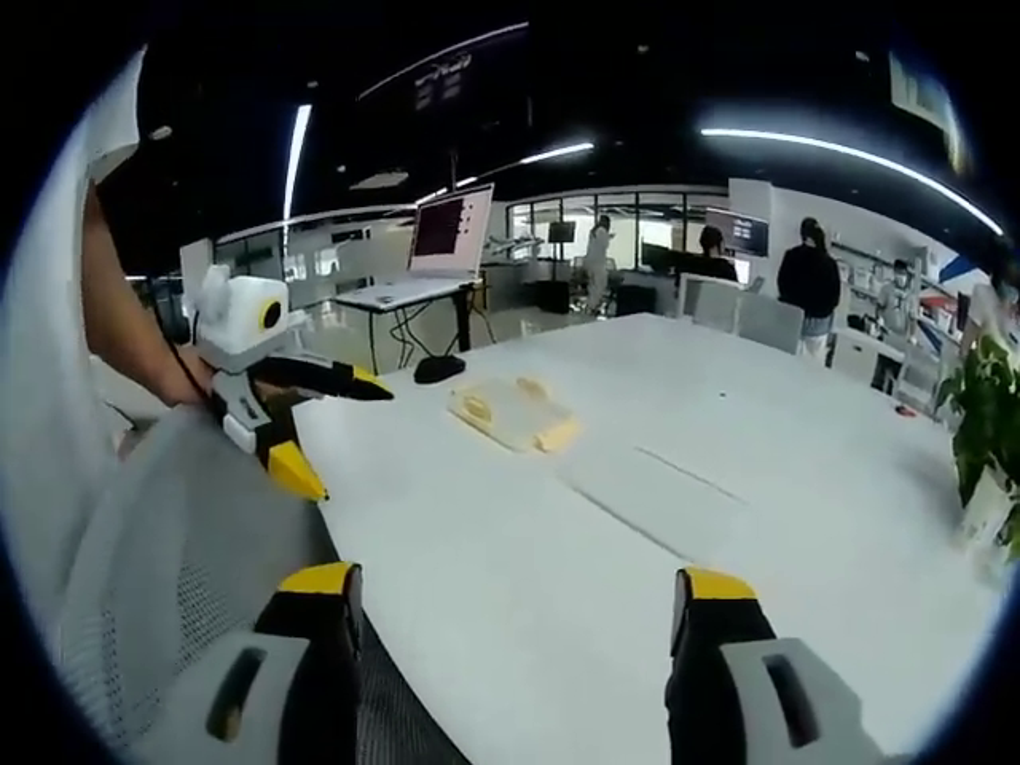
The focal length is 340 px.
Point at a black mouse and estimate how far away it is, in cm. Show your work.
Position in the image: (437, 367)
Opposite edges: (416, 369), (462, 369)
Apparent span = 462 − 416 = 46 px
Physical span ≈ 8.5 cm
Depth = focal length × physical span ÷ apparent span = 340 × 8.5 ÷ 46 = 62.8 cm
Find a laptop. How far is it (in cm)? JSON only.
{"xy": [451, 223], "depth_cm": 76.4}
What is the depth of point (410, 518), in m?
0.29
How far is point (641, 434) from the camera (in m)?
0.41
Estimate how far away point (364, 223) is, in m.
4.46
